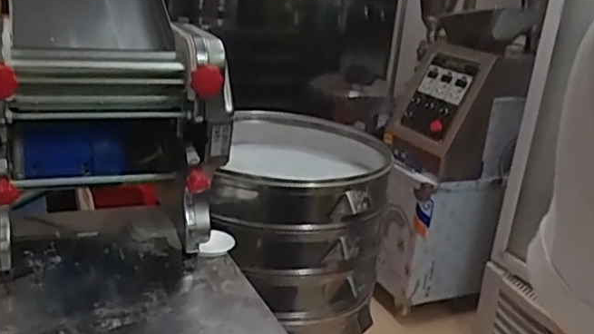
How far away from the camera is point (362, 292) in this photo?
4.287 feet

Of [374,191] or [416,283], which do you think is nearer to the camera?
[374,191]

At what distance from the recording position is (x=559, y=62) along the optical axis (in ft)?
5.933

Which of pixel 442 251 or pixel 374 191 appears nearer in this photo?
pixel 374 191

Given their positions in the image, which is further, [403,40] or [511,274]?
[403,40]

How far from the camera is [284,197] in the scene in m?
1.148

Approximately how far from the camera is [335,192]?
1.171m

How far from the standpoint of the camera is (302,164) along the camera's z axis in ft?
4.861

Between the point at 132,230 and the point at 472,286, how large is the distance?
153.2 centimetres

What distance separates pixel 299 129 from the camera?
151.1 cm

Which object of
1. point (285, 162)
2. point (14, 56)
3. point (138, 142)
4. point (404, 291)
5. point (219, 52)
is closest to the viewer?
point (14, 56)

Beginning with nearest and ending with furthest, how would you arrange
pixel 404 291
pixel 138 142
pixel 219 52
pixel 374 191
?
1. pixel 219 52
2. pixel 138 142
3. pixel 374 191
4. pixel 404 291

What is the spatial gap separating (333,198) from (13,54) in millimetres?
625

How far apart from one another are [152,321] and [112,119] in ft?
0.964

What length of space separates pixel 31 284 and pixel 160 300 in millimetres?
183

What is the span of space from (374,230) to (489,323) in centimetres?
104.1

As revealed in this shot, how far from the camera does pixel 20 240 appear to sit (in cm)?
102.8

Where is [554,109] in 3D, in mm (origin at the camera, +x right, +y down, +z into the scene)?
(789, -177, 1915)

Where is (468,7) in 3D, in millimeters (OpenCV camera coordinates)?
(647, -602, 2337)

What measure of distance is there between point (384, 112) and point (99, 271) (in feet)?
5.326

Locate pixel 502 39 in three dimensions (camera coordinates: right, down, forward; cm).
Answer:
(67.8, -42.1, 204.6)

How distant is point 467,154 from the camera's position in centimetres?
206.5

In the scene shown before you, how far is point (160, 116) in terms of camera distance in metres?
0.895
